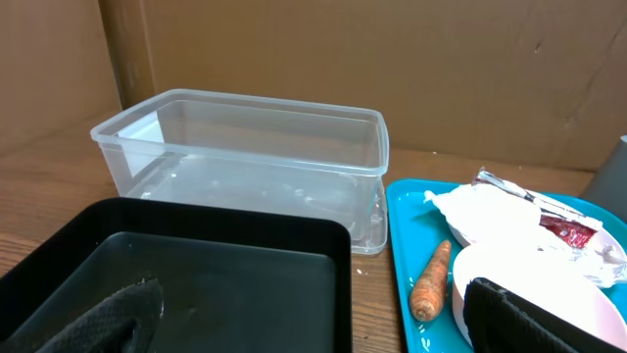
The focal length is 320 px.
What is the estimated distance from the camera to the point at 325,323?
0.903ft

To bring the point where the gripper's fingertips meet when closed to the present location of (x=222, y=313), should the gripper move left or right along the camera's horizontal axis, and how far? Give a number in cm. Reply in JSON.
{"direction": "left", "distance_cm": 7.9}

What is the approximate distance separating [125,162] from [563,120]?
25.89 inches

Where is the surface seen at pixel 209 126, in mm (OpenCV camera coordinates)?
(-158, -77, 473)

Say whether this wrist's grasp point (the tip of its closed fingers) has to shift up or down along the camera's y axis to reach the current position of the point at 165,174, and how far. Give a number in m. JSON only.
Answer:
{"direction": "up", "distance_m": 0.038}

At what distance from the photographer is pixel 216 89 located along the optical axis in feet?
2.08

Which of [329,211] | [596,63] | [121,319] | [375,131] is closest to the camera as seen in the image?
[121,319]

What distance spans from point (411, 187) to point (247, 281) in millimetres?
272

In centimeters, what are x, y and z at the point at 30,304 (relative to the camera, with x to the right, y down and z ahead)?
(-23.5, 10.5, 26.1)

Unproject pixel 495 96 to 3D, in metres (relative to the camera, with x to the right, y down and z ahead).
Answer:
(0.304, -0.137, 0.533)

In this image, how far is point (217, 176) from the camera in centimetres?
32.5

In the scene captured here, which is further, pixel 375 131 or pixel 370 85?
pixel 370 85

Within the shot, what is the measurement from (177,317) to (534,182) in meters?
0.55

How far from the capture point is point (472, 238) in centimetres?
35.1

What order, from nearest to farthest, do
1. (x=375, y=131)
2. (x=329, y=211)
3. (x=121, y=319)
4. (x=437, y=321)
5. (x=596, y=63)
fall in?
(x=121, y=319)
(x=437, y=321)
(x=329, y=211)
(x=375, y=131)
(x=596, y=63)

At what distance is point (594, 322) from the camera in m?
0.24

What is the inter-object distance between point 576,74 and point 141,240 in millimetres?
659

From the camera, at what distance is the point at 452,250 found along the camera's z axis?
36.1cm

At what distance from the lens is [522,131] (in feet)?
1.82

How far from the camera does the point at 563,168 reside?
57.2 cm

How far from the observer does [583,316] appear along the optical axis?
0.824 feet

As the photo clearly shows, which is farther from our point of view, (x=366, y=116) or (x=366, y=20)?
(x=366, y=20)

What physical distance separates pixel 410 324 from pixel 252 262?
0.16m

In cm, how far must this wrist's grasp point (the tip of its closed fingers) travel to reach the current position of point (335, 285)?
22.8

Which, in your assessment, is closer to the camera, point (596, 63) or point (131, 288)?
point (131, 288)

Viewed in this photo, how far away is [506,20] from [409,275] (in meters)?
0.41

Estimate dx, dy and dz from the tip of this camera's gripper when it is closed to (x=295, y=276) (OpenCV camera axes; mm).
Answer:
(-19, 64, 222)
